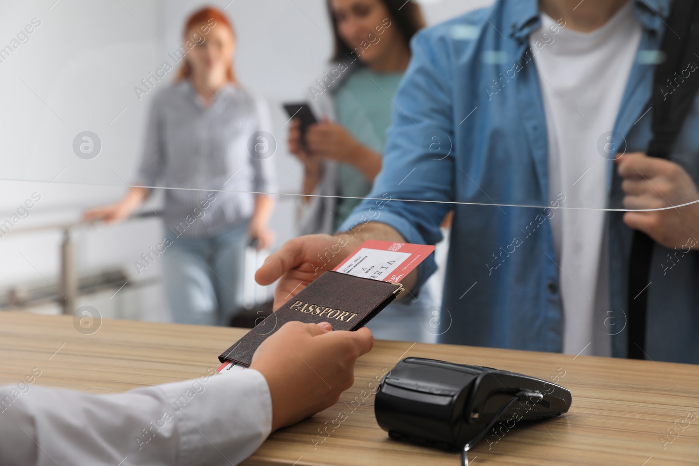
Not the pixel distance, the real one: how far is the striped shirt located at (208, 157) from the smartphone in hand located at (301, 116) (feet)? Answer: about 1.5 feet
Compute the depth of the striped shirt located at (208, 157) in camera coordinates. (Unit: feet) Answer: about 7.4 feet
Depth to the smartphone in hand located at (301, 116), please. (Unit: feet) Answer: about 6.3 feet
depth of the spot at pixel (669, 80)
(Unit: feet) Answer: about 5.2 feet
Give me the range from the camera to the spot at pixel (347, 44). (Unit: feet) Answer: about 6.1 feet
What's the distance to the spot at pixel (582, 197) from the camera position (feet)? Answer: about 5.4 feet
